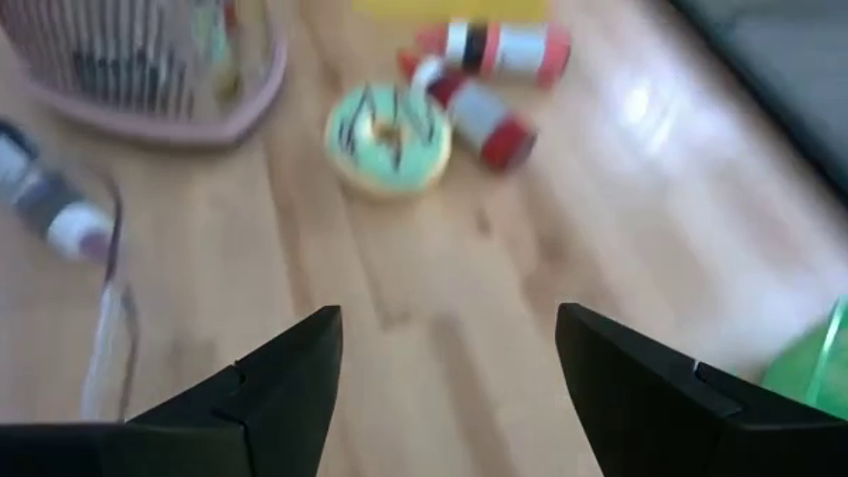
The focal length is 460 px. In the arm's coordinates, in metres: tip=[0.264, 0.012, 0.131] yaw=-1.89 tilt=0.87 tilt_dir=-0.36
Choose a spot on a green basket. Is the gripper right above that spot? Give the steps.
Green basket: at (820, 374)
Where the gripper would land: (420, 424)
Offset right in the image ≈ 0.185 m
Offset up in the image ≈ 0.018 m
Image right, in the arm's axes = (cos(yaw), sin(yaw)) = (cos(-1.89), sin(-1.89)) = (-0.314, -0.949)
Image up, in the arm's axes = (-sin(yaw), cos(yaw)) = (0.949, -0.314)
Move = offset right × image right + offset up × image up = 0.185 × (-0.314, -0.949) + 0.018 × (0.949, -0.314) = (-0.041, -0.181) m
Goal = tip + move = (0.264, 0.012) + (-0.041, -0.181) = (0.223, -0.169) m
Length of the move = √((-0.041)² + (-0.181)²) = 0.186 m
Lined up (within 0.02 m)? 0.186 ≥ 0.02, so no
